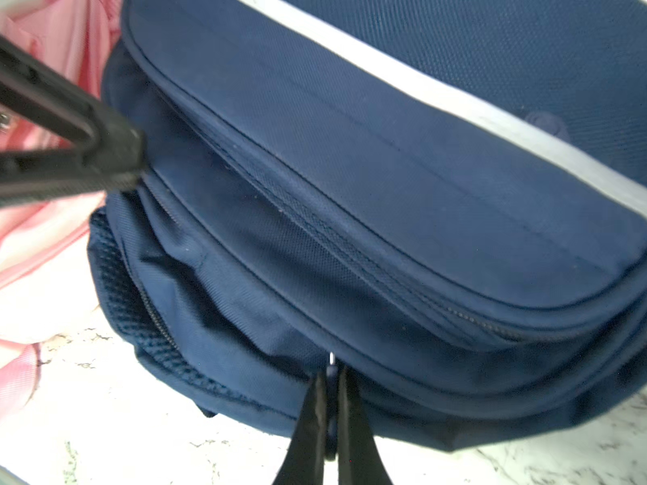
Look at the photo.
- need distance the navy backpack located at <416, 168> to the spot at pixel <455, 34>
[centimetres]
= 5.8
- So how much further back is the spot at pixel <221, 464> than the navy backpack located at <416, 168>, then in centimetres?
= 9.0
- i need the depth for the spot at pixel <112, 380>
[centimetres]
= 20.0
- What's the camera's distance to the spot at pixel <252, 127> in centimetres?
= 9.2
